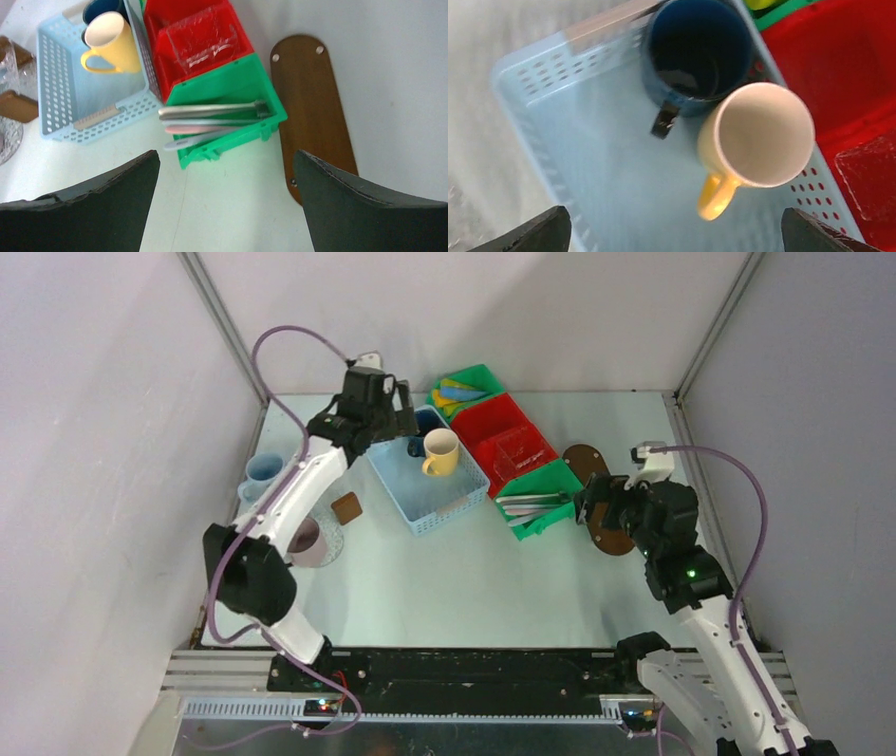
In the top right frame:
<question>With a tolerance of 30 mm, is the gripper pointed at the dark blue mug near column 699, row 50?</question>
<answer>No.</answer>
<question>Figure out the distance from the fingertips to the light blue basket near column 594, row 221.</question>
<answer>225 mm.</answer>
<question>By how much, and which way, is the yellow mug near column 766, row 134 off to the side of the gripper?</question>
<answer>Right: 80 mm.</answer>
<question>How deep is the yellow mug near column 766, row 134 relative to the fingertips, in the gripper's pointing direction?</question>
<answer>162 mm.</answer>
